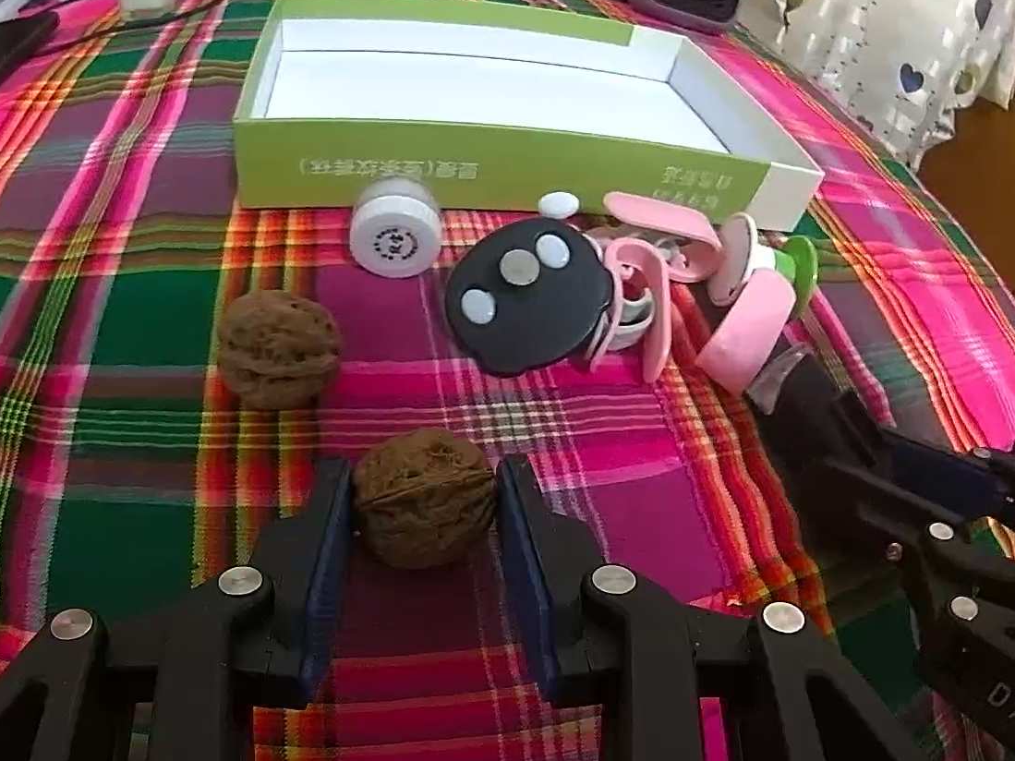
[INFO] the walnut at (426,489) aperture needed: 2.8 cm
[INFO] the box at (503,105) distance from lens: 25.9 cm
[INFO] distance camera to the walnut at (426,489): 10.4 cm
